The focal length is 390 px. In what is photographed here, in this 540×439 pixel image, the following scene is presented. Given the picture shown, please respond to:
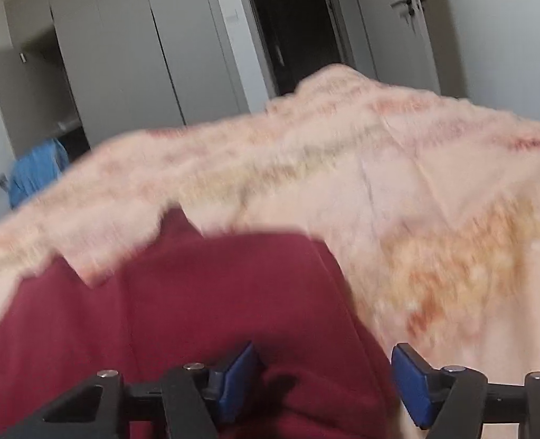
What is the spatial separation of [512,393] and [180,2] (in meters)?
3.17

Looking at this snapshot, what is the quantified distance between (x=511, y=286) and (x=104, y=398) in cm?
19.9

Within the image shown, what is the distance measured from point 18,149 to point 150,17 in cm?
146.2

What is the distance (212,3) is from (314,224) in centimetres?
287.6

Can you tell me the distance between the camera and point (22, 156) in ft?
9.05

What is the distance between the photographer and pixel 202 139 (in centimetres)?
129.7

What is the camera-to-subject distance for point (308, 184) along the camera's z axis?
44.4 centimetres

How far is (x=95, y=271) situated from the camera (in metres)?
0.45

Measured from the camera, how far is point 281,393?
0.385ft

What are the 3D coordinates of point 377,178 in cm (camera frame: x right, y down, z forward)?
(10.4, -4.1, 37.7)

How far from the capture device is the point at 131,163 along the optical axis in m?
1.40

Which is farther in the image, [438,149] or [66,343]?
[438,149]

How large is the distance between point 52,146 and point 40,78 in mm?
1037

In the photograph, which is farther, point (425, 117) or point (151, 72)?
point (151, 72)

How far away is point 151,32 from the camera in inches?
106.77

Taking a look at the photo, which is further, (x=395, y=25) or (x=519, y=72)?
(x=395, y=25)

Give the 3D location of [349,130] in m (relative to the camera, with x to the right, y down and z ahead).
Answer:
(0.119, -0.138, 0.588)

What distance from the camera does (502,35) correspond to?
169.5 cm

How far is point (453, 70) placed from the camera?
2390mm

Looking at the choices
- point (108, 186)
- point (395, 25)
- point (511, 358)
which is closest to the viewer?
point (511, 358)

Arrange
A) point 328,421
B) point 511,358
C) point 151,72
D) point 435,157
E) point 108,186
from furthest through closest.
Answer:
point 151,72 > point 108,186 > point 435,157 > point 511,358 > point 328,421

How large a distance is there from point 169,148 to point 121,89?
6.219ft

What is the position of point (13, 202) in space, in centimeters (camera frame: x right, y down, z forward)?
(-194.7, -17.7, 252.4)
